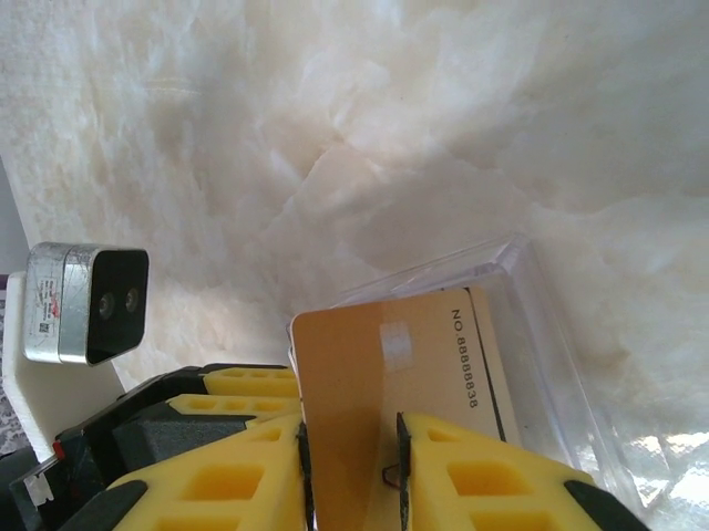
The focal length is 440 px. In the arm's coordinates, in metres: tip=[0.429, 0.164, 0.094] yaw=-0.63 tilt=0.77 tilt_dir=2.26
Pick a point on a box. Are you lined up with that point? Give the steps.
Box: pixel (532, 321)
Going straight down, the gripper lands at: (357, 434)
Error right in the image ≈ 0.005 m
Error up in the image ≈ 0.003 m
Image right, in the arm's axes = (cos(yaw), sin(yaw)) = (cos(-0.63), sin(-0.63)) = (0.808, -0.589)
Image up, in the arm's axes = (-sin(yaw), cos(yaw)) = (0.589, 0.808)
Move = error right × image right + error up × image up = 0.005 × (0.808, -0.589) + 0.003 × (0.589, 0.808) = (0.006, -0.001) m
Target = tip + move = (0.429, 0.164) + (0.006, -0.001) = (0.435, 0.163) m
Length of the move = √(0.006² + (-0.001)²) = 0.006 m
Lined up (within 0.02 m)? 0.006 < 0.02, so yes
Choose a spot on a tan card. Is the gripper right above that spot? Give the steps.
Tan card: pixel (388, 365)
Going straight down, the gripper lands at: (357, 434)
Error right in the image ≈ 0.001 m
Error up in the image ≈ 0.013 m
Image right, in the arm's axes = (cos(yaw), sin(yaw)) = (cos(-0.63), sin(-0.63)) = (0.808, -0.589)
Image up, in the arm's axes = (-sin(yaw), cos(yaw)) = (0.589, 0.808)
Move = error right × image right + error up × image up = 0.001 × (0.808, -0.589) + 0.013 × (0.589, 0.808) = (0.008, 0.010) m
Target = tip + move = (0.429, 0.164) + (0.008, 0.010) = (0.437, 0.174) m
Length of the move = √(0.008² + 0.010²) = 0.013 m
Lined up (within 0.02 m)? 0.013 < 0.02, so yes
